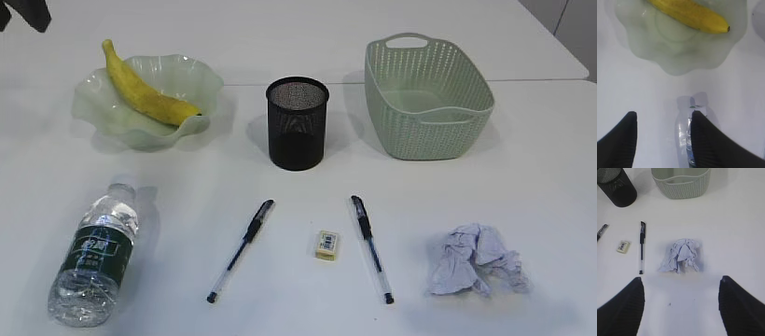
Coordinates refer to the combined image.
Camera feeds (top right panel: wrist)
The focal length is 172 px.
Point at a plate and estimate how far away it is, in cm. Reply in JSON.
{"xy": [678, 52], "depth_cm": 33.8}
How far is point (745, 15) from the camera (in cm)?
34.2
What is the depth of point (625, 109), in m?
0.337
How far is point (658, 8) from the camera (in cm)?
32.4
